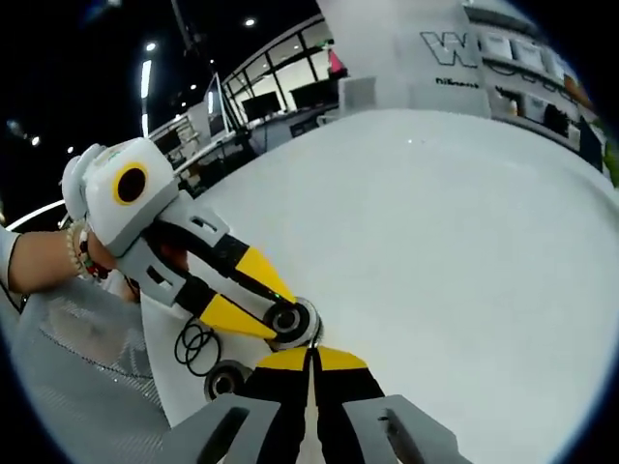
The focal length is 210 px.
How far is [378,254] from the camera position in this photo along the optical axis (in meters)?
0.174

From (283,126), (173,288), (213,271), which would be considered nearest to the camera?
(173,288)

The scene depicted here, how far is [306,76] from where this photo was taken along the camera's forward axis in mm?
2706

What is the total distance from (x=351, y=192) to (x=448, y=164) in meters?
0.180

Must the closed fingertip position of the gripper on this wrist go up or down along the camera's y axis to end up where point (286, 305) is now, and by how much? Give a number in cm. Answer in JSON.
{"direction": "up", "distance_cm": 2.1}

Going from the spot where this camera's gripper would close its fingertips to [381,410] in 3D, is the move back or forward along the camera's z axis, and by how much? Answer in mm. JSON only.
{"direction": "back", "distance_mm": 79}

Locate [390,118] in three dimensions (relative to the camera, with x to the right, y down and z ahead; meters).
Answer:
(0.297, -0.489, 0.623)

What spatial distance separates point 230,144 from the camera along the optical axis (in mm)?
613

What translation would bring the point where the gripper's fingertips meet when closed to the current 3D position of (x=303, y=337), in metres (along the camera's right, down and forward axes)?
(-0.010, -0.005, -0.007)

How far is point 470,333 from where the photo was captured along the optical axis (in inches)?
3.81

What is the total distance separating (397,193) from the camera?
0.235 metres

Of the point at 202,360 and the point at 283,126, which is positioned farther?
the point at 283,126

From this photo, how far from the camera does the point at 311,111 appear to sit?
183.1 centimetres

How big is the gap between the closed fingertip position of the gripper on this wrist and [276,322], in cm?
3.1

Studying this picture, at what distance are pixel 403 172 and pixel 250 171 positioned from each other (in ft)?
1.313

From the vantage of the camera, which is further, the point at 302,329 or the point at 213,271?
the point at 213,271

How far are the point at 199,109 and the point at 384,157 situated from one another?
5727mm

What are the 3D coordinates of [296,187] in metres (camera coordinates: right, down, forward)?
(-0.026, -0.101, 0.331)

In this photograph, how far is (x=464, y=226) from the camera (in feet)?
0.536

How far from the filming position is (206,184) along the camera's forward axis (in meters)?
3.345

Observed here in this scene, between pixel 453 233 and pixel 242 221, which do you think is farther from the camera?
pixel 242 221

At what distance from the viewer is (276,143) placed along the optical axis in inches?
77.47

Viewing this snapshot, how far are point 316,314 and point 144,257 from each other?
0.128 metres

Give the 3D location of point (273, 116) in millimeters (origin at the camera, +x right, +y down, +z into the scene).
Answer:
(-546, -1841, 2418)

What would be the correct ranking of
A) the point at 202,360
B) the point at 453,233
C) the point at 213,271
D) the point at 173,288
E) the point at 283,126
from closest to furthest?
the point at 173,288
the point at 202,360
the point at 453,233
the point at 213,271
the point at 283,126

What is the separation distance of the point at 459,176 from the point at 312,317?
0.281 metres

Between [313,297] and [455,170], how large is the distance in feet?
0.927
